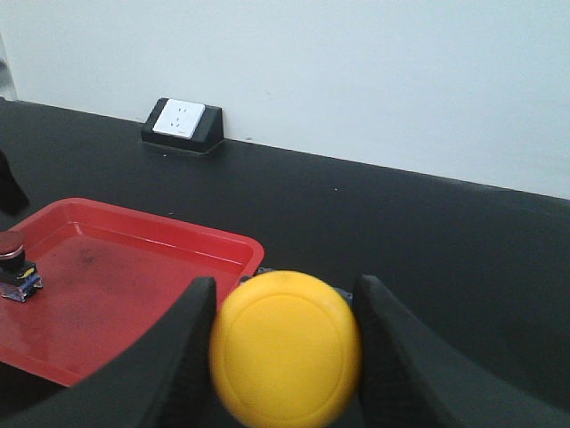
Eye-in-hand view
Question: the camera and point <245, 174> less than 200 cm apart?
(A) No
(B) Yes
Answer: (B) Yes

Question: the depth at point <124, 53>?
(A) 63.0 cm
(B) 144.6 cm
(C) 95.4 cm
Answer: (C) 95.4 cm

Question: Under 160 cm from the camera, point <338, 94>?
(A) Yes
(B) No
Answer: (A) Yes

